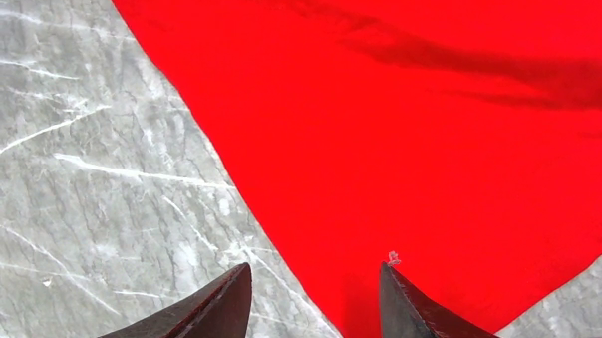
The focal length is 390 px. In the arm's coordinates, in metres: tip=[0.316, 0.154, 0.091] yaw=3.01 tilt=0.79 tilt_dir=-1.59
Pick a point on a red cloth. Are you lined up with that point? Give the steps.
Red cloth: pixel (451, 129)
Where the gripper would land if lowered straight down: (334, 244)
Error right in the image ≈ 0.064 m
Error up in the image ≈ 0.065 m
Image right, in the arm's axes = (cos(yaw), sin(yaw)) = (cos(3.01), sin(3.01)) = (-0.991, 0.131)
Image up, in the arm's axes = (-sin(yaw), cos(yaw)) = (-0.131, -0.991)
Move = error right × image right + error up × image up = 0.064 × (-0.991, 0.131) + 0.065 × (-0.131, -0.991) = (-0.072, -0.056) m
Target = tip + move = (0.316, 0.154) + (-0.072, -0.056) = (0.244, 0.098) m
Length of the move = √((-0.072)² + (-0.056)²) = 0.091 m
Lined up (within 0.02 m)? 0.091 ≥ 0.02, so no
